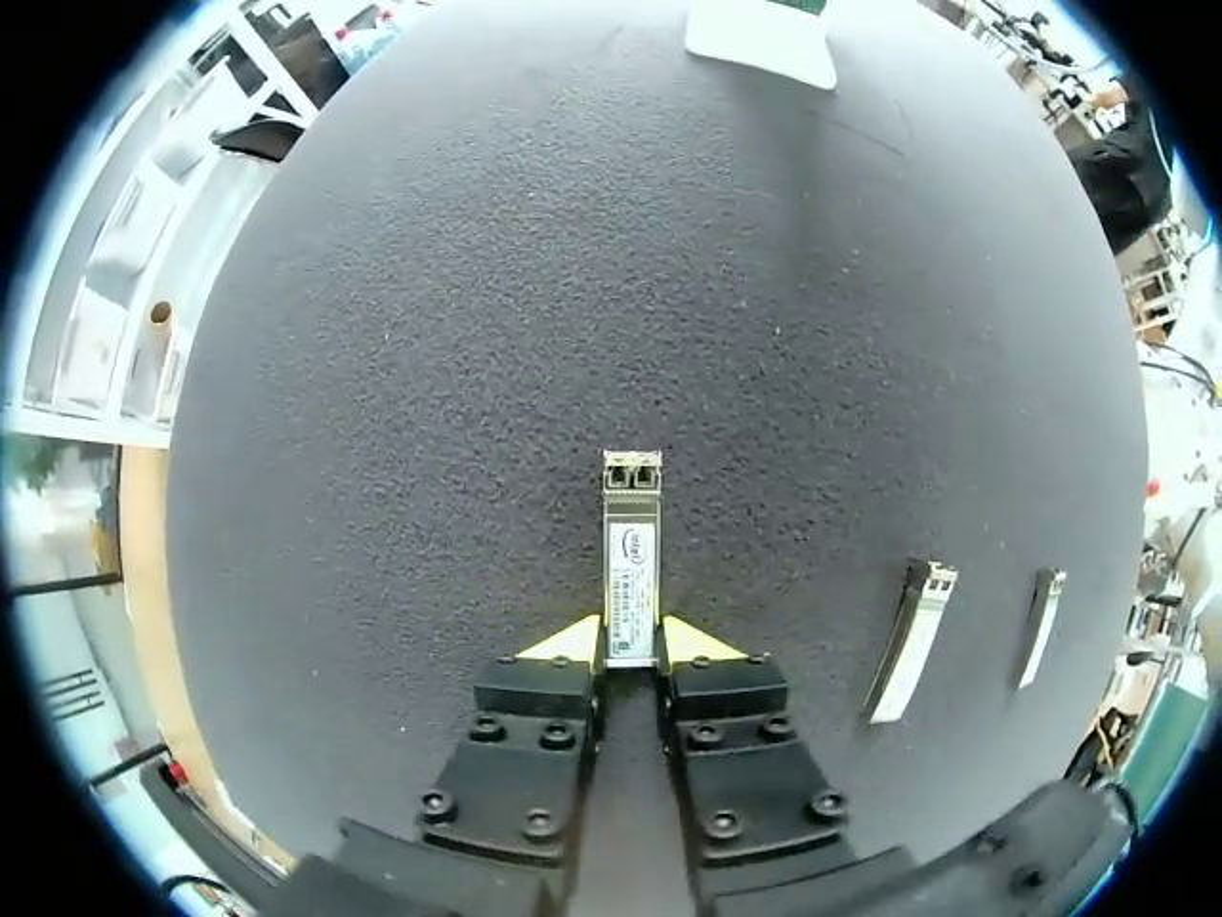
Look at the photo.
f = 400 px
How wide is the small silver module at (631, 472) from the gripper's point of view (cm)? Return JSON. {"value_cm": 1.4}
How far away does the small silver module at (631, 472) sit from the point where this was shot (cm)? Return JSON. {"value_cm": 10.0}
